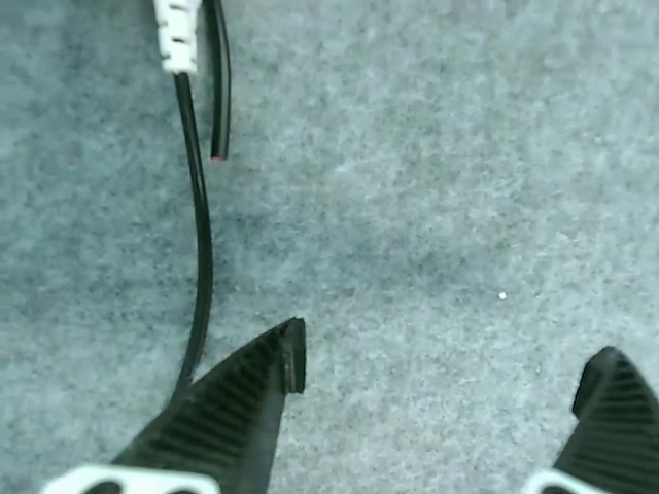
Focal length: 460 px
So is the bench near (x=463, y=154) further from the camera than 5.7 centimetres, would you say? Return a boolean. True
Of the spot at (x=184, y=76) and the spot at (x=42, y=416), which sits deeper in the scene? The spot at (x=42, y=416)
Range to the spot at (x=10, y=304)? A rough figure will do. 14 centimetres
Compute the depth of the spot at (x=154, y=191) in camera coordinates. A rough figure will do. 13 centimetres
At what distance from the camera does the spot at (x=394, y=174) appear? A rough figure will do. 13 centimetres
